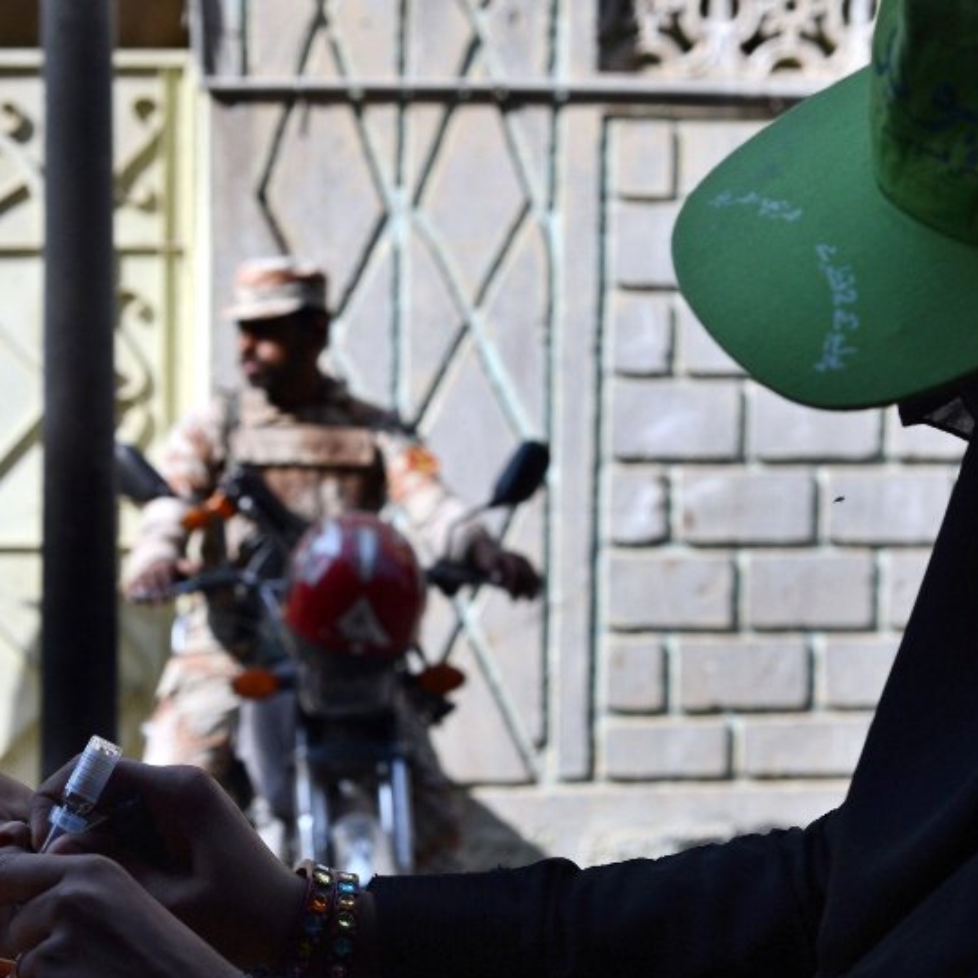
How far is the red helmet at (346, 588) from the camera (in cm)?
425.4
